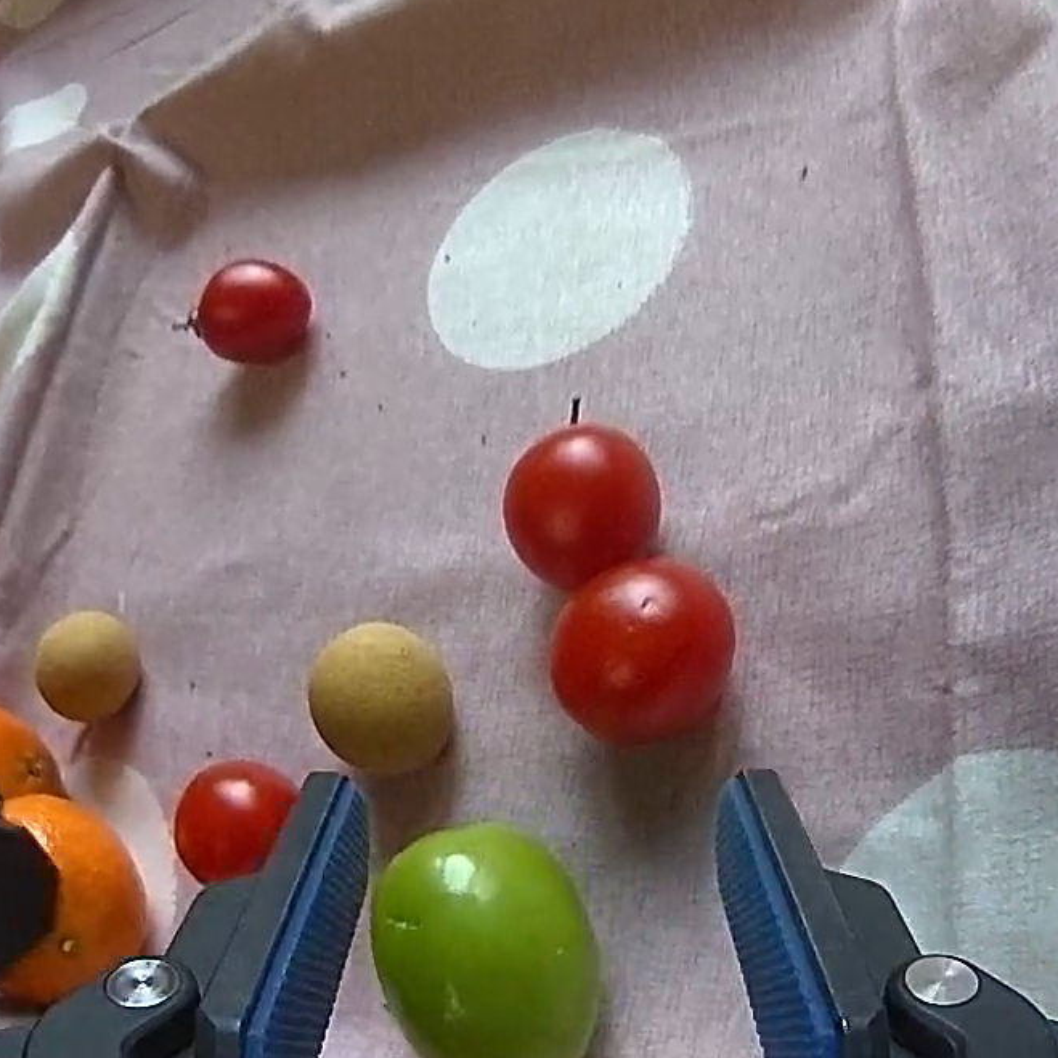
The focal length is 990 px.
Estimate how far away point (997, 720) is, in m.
0.125
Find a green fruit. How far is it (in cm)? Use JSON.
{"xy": [480, 936], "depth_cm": 13.2}
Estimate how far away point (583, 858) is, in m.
0.162
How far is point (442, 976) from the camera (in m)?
0.131
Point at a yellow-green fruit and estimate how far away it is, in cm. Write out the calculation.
Position in the image: (374, 683)
Edge pixels: (367, 623), (392, 775)
Size in the image = √((392 − 367)² + (775 − 623)²) = 154 px
Physical size ≈ 2.8 cm
Distance from the camera = focal length × physical size ÷ size in the image = 990 × 2.8 ÷ 154 = 18.0 cm
